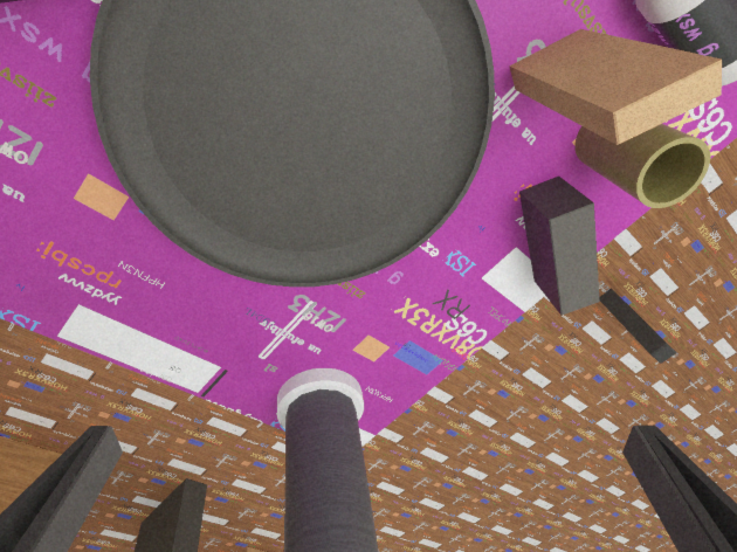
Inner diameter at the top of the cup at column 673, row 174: 41 mm
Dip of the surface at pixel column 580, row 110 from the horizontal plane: 90°
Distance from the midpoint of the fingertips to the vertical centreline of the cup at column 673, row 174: 234 mm
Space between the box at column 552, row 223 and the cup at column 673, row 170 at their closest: 19 mm
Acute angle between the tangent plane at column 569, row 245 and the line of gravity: 90°
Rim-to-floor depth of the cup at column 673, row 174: 74 mm
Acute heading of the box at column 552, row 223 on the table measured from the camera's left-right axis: 70°
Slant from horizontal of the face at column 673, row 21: 58°
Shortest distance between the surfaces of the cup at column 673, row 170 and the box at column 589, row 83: 46 mm
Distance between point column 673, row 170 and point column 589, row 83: 122 mm
